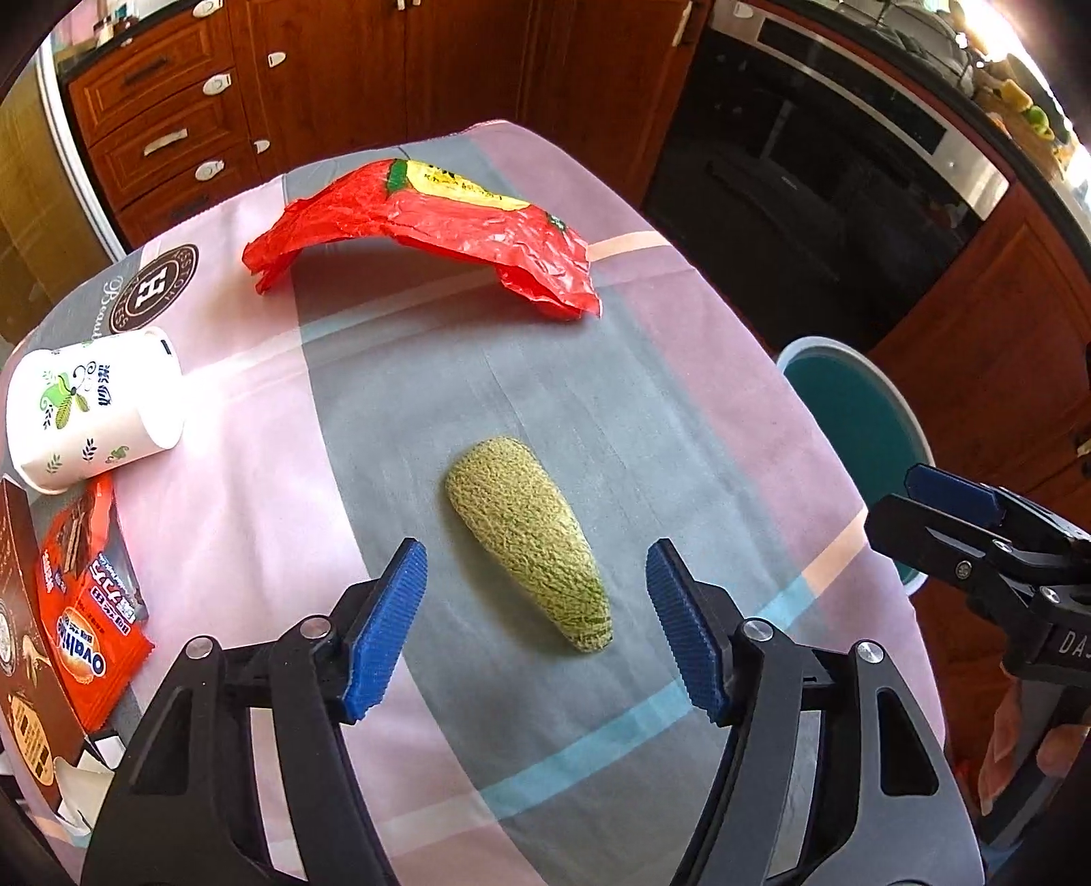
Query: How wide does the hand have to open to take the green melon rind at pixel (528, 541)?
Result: roughly 2.8cm
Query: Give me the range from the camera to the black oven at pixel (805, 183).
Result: roughly 48.9cm
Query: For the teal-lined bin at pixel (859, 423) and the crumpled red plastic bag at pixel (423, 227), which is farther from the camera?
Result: the teal-lined bin
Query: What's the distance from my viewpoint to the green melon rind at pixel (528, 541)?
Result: roughly 12.9cm
